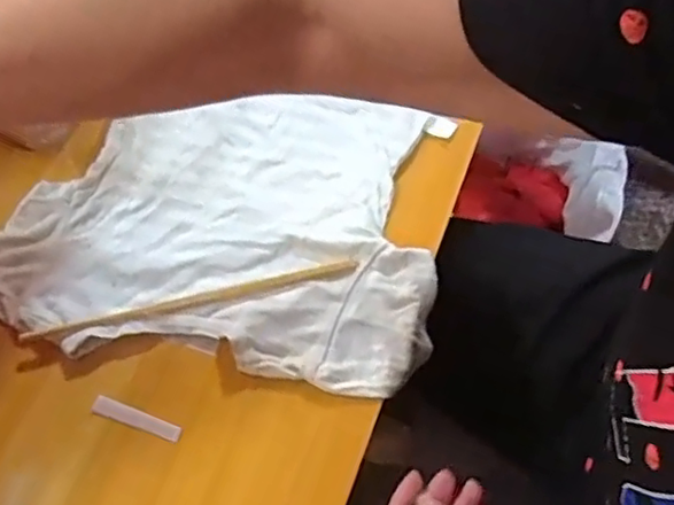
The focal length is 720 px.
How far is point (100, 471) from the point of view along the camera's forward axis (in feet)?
1.47

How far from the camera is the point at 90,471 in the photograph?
1.464ft

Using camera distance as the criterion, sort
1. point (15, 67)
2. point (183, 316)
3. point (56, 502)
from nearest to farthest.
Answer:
point (15, 67) < point (56, 502) < point (183, 316)

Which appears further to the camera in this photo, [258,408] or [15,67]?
[258,408]

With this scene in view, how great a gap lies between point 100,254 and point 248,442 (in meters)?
0.17

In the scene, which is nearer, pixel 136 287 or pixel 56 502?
pixel 56 502

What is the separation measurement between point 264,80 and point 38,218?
0.26 m

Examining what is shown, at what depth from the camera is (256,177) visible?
0.54 m

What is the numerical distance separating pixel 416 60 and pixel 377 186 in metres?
0.25

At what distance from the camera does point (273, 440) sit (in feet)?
1.50

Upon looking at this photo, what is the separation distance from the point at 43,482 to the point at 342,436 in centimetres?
18.7

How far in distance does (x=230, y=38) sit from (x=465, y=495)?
309 millimetres

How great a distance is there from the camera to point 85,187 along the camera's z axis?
0.53 metres

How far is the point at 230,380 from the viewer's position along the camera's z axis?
46.6 cm

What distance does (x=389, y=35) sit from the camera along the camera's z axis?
27.5cm

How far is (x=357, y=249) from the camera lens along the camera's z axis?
1.662ft

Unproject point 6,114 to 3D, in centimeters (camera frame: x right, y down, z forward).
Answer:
(-14.4, -6.0, 31.2)

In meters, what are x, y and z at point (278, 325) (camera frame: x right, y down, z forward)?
(-0.039, 0.048, 0.475)

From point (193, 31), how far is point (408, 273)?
25.0 centimetres

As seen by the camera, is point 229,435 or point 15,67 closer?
point 15,67

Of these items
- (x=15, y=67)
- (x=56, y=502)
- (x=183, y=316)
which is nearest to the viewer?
(x=15, y=67)

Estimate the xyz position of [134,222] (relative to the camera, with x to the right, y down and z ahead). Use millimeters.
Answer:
(-148, -22, 523)

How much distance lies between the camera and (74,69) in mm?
301
